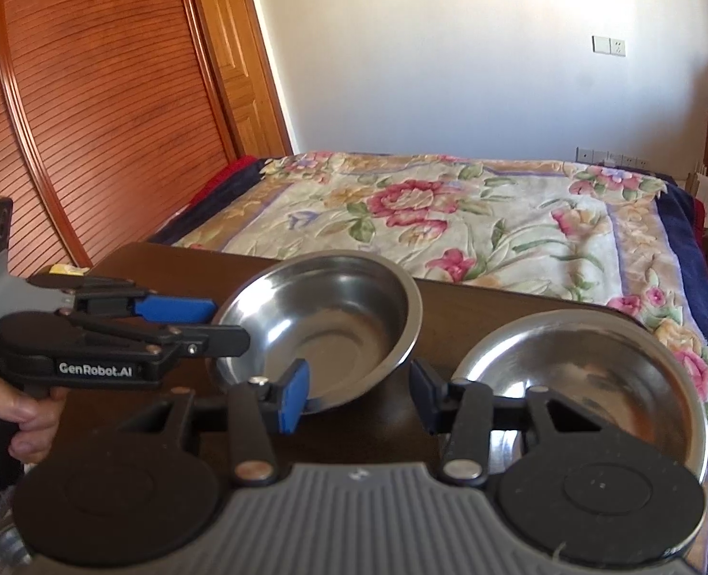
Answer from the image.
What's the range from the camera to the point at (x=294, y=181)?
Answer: About 1.188 m.
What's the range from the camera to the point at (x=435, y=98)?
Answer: About 1.672 m.
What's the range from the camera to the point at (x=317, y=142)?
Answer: About 2.191 m.
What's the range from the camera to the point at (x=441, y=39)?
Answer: About 1.437 m.
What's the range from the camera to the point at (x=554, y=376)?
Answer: About 0.156 m.
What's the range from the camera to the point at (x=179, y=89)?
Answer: About 0.966 m.
